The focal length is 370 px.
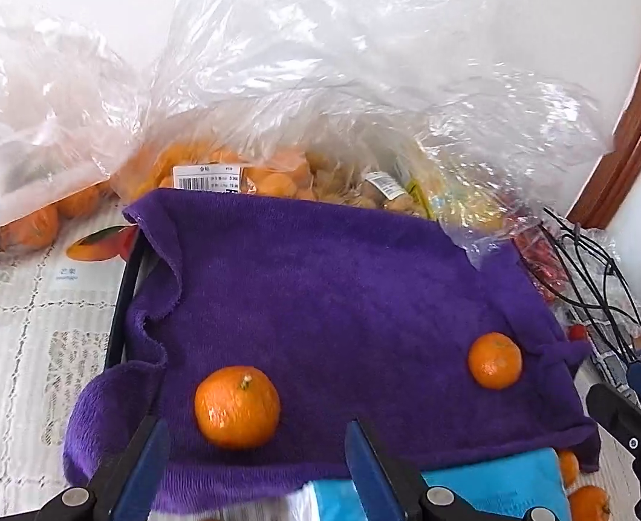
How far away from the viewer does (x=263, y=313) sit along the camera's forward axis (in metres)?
0.244

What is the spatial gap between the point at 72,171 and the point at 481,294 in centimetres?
33.5

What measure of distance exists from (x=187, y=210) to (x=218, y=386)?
151 millimetres

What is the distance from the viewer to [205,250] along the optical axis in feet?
0.878

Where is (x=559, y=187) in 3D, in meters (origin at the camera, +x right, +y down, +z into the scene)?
(0.147, -0.051, 0.191)

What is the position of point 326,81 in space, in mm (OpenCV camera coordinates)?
(5, -71, 136)

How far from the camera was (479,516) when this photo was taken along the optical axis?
62 millimetres

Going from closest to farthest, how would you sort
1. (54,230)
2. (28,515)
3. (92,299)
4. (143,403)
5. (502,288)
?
(28,515)
(143,403)
(92,299)
(54,230)
(502,288)

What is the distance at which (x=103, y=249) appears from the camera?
251 mm

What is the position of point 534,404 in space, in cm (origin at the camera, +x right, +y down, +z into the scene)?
(18.1, 10.5, 25.2)

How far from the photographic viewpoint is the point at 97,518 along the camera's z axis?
5.2 centimetres

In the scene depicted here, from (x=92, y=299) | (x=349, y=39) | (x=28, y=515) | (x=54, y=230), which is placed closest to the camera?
(x=28, y=515)

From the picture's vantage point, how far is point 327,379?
0.220 meters

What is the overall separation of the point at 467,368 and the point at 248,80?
0.238 meters

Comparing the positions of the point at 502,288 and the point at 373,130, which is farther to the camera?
the point at 502,288

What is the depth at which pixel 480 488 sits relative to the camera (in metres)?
0.135

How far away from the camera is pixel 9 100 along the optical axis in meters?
0.135

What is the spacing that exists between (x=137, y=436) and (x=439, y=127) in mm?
269

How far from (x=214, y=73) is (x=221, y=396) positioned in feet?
0.488

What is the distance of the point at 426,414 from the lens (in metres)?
0.220

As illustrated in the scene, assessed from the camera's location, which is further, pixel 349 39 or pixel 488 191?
pixel 488 191

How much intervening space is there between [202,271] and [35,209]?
0.407 feet

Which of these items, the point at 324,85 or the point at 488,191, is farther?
the point at 488,191
